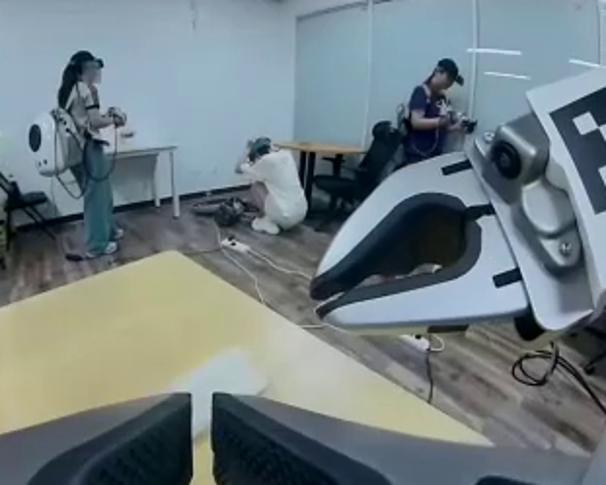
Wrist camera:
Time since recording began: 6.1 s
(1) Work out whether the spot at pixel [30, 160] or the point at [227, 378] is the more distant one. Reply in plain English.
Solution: Out of the spot at pixel [30, 160] and the point at [227, 378], the one further from the camera is the spot at pixel [30, 160].
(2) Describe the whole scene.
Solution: A gripper is held over a pale yellow table with a white item on it, and another white and dark gripper with a patterned marker is on the right. Behind them is a room with a wood-look floor, loose cables, tables and chairs. Two people in caps stand holding devices, while a third crouches near the floor.
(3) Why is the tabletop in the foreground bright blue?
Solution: The tabletop in the foreground is actually pale yellow, not blue.
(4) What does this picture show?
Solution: It shows grippers above a yellow table in a room where three people are standing or crouching in the background.
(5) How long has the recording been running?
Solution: The recording has been running for 6.1 s.
